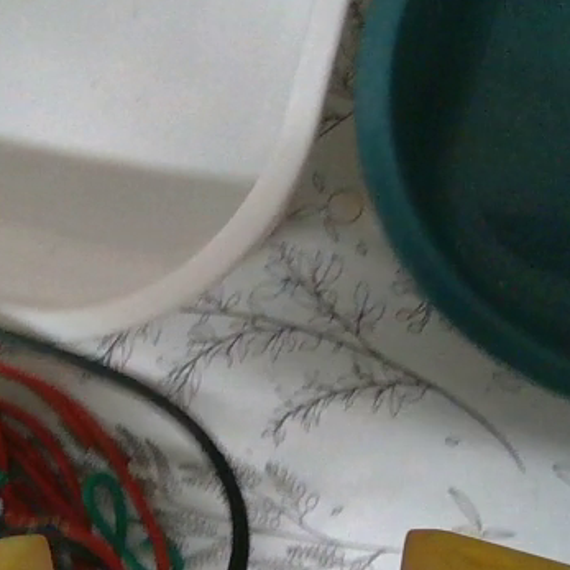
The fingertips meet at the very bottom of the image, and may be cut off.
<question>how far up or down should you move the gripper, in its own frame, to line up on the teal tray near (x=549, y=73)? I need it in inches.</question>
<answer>2.4 up</answer>
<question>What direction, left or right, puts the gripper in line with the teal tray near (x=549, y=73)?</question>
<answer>right</answer>
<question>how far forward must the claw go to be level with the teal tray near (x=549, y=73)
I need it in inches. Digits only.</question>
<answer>3.5</answer>
